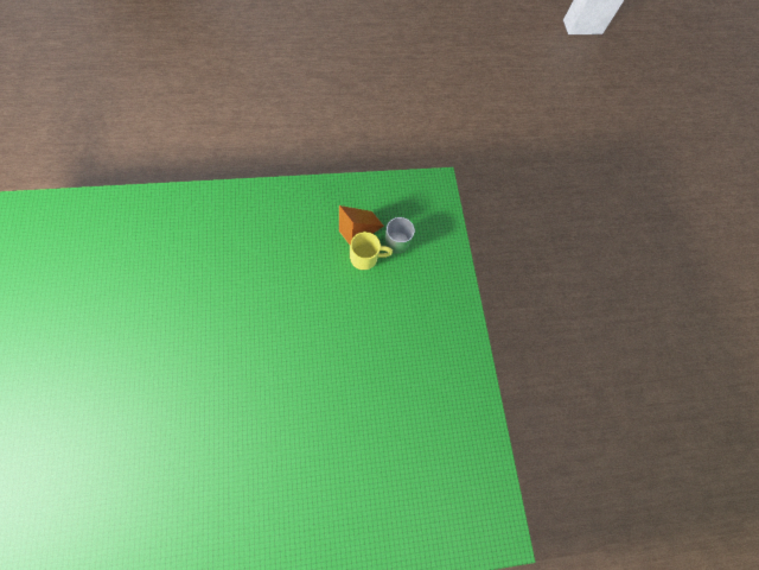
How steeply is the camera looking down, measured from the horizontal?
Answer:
69 degrees
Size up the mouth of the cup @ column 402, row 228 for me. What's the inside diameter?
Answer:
0.066 meters
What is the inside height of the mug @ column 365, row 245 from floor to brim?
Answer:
0.066 meters
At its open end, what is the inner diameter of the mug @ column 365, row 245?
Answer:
0.068 meters
